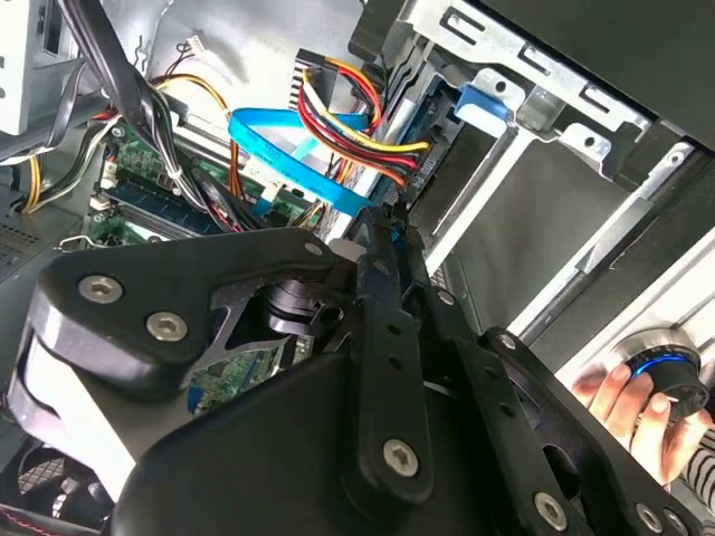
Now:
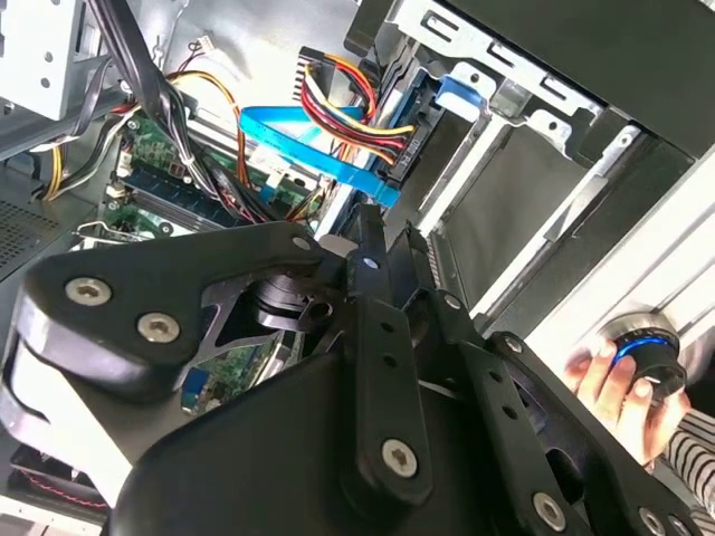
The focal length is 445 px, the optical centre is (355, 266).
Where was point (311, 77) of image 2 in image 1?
[309, 84]
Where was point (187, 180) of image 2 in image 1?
[176, 192]
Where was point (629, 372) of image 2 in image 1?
[645, 388]
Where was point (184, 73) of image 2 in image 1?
[172, 76]
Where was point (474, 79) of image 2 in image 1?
[500, 88]
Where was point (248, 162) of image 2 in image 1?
[242, 172]
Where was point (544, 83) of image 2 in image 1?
[584, 93]
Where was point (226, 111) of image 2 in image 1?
[218, 117]
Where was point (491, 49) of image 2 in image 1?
[522, 54]
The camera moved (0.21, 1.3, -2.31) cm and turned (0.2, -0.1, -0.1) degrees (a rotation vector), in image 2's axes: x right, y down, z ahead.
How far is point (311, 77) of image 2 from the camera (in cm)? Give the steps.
In image 1: (309, 84)
Lens distortion: small
Corrected for the turn = (309, 84) rotated by (-0.2, 0.1, 0.1) degrees = (310, 86)
Parallax in y = 86 - 77 = 9 px, too small to triangulate
Depth by eye ≈ 18.1 cm
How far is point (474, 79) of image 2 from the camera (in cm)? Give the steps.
In image 1: (500, 88)
Lens distortion: small
Corrected for the turn = (500, 88) rotated by (-0.2, 0.1, 0.1) degrees = (501, 90)
Parallax in x = 501 - 474 = 27 px
Pixels from centre = 501 - 355 = 146 px
Depth = (focal length · move right - pixels from centre · move ahead) / parallax = (445 · 0.21 - 146 · (-2.31)) / 27 = (93.45 - (-337.26)) / 27 = 430.71 / 27 = 16.0 cm
